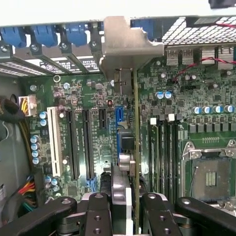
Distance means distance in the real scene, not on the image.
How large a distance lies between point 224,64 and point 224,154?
0.113 metres

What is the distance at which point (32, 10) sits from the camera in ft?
0.287

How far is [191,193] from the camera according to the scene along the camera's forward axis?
0.255 m

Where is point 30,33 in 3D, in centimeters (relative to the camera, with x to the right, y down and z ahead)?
(-5.8, -5.6, 12.5)

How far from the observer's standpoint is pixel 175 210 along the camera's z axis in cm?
9.8

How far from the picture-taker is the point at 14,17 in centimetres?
8.8

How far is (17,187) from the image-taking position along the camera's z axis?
0.218m

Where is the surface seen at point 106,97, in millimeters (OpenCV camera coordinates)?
(-15, -25, 241)

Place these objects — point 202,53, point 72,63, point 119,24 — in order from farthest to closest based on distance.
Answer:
point 202,53 > point 72,63 > point 119,24

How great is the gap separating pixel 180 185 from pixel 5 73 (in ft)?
0.802

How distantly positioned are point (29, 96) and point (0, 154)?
71 mm

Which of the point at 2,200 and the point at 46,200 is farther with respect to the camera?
the point at 46,200

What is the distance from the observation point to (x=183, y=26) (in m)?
0.147

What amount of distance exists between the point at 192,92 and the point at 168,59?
0.055 meters

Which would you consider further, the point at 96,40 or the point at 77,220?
the point at 96,40

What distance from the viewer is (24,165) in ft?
0.778

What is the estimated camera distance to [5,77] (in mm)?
205
